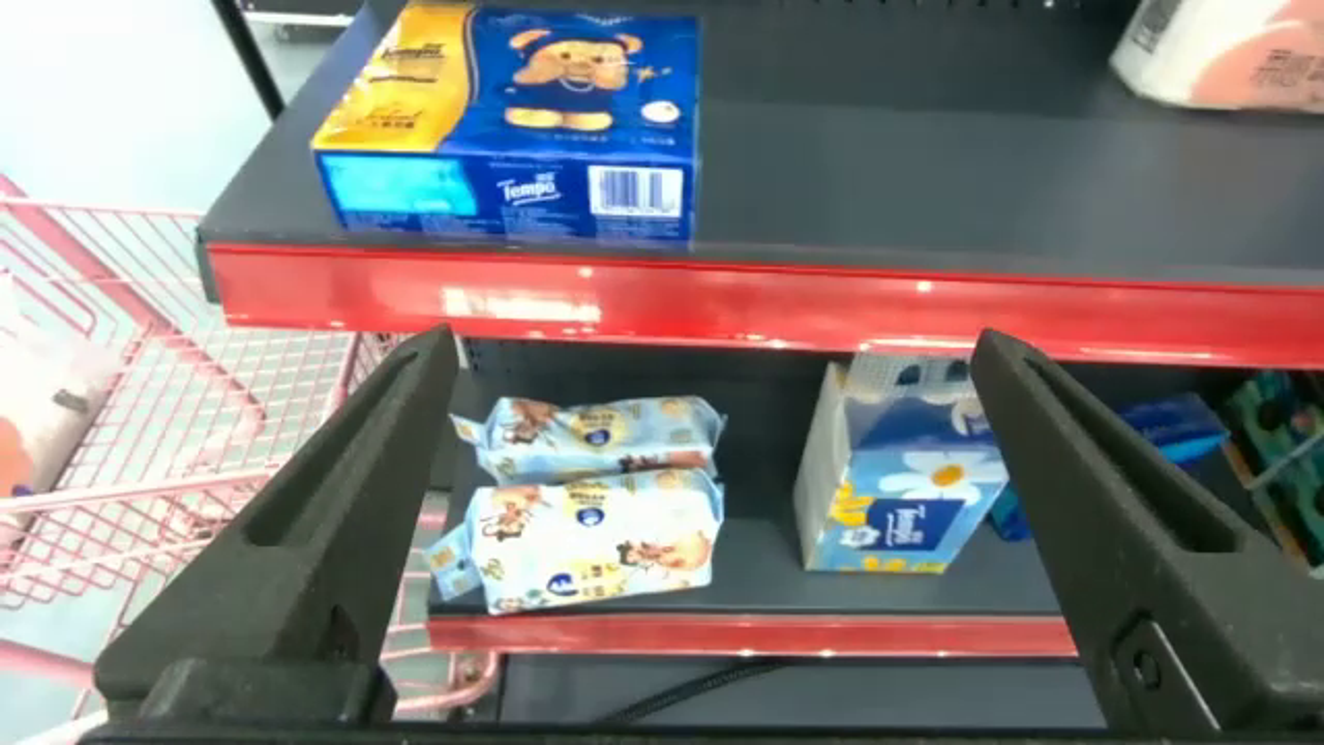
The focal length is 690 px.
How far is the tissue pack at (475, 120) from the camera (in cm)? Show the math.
Physical span ≈ 15.9 cm
Edge pixels: (331, 111), (693, 134)
Apparent span = √((693 − 331)² + (134 − 111)²) = 363 px
Depth = focal length × physical span / apparent span = 690 × 15.9 / 363 = 30.2 cm
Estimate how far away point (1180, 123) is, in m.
0.424
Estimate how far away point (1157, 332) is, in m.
0.324
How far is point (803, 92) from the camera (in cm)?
43.5
